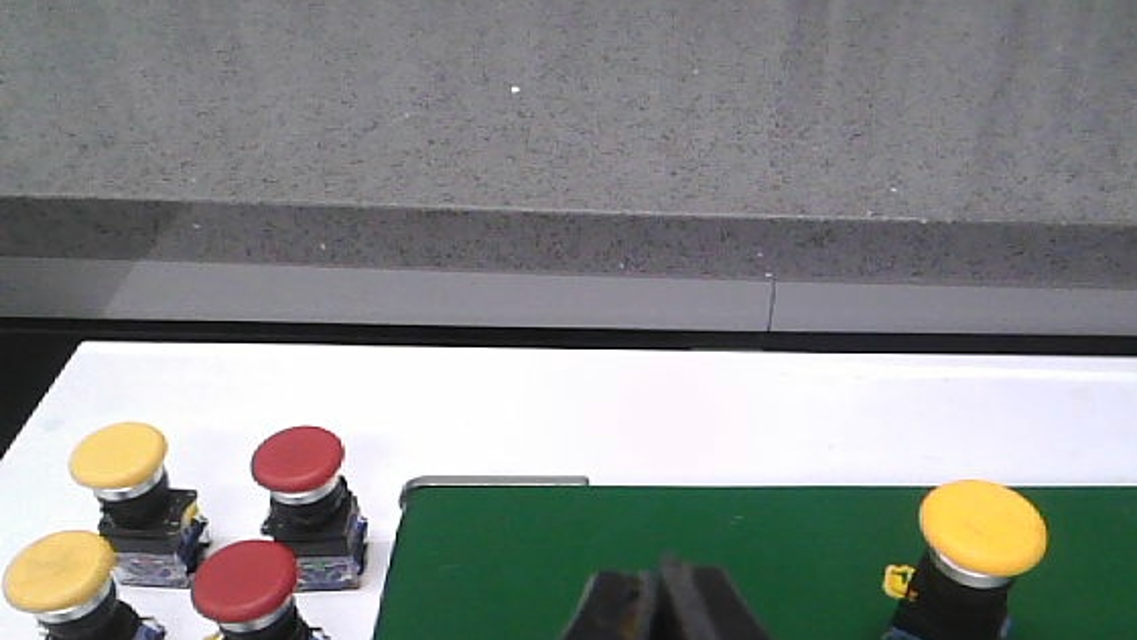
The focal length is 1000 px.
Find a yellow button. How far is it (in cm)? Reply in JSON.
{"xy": [981, 523], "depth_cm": 32.0}
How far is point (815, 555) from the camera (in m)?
0.399
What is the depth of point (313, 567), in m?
0.455
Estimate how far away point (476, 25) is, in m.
0.738
